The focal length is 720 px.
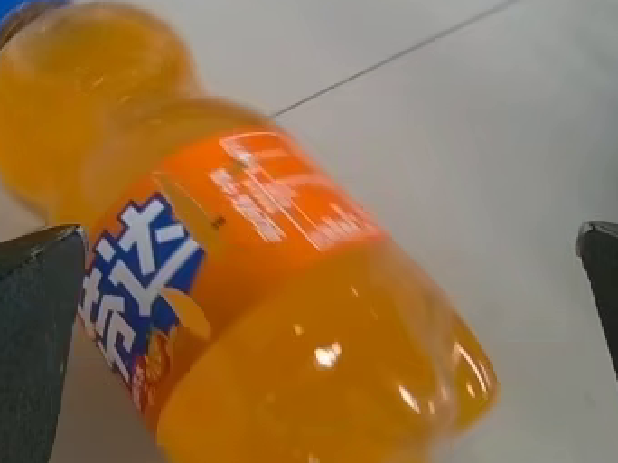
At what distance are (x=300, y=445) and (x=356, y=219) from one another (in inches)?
1.74

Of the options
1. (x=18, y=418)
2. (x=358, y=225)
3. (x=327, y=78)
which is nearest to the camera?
(x=18, y=418)

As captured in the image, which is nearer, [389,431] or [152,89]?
[389,431]

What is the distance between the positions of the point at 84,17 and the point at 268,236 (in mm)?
88

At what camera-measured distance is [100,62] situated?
0.549ft

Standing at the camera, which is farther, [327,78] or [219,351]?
[327,78]

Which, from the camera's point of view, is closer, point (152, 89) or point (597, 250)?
point (597, 250)

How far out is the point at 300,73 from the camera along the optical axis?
9.91 inches

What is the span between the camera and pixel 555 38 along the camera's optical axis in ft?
0.973

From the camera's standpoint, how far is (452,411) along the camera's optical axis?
0.132 meters

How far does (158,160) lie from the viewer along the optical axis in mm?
143

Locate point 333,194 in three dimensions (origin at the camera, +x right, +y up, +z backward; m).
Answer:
(0.005, 0.008, -0.145)

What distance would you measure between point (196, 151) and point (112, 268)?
2.9 centimetres

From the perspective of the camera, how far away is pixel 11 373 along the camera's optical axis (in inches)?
2.88

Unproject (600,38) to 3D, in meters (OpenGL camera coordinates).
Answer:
(0.122, 0.081, -0.301)

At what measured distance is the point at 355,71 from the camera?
25.8 centimetres

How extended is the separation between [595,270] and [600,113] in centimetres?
18.3

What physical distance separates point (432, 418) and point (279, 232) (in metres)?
0.043

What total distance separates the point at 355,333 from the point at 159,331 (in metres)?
0.035

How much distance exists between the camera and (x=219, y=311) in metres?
0.125

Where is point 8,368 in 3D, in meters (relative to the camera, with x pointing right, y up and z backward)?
(-0.031, -0.014, -0.072)

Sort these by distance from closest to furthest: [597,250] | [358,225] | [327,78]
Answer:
[597,250] < [358,225] < [327,78]

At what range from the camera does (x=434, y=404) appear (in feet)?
0.417
